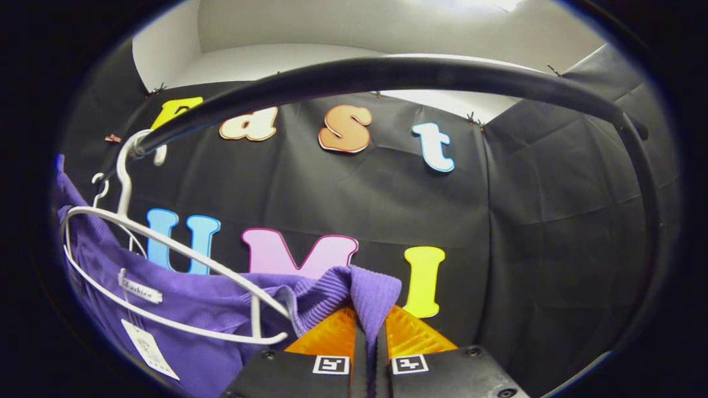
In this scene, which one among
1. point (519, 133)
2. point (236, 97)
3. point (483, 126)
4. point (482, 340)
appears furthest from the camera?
point (483, 126)

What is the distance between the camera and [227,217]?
0.58 m

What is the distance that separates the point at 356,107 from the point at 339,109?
0.09 meters

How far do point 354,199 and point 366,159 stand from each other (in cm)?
19.0

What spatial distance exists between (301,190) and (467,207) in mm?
647

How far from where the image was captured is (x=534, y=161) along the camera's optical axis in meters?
0.66

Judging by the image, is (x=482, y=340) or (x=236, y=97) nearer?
(x=236, y=97)

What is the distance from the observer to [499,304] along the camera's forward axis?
58.8 centimetres

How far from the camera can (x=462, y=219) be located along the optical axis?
0.74 meters

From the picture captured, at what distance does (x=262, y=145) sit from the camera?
0.70 meters

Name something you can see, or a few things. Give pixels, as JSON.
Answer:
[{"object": "small sewn collar label", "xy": [140, 286]}]

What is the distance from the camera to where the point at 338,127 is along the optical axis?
31.47 inches

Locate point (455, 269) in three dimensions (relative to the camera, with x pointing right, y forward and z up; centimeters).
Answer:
(35.9, 65.0, -28.8)

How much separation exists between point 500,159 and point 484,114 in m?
0.64

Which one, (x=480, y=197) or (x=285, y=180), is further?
(x=480, y=197)

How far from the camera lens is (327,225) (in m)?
0.65

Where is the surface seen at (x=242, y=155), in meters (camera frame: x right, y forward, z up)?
(-0.404, 0.668, 0.176)

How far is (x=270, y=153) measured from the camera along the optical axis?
2.293ft
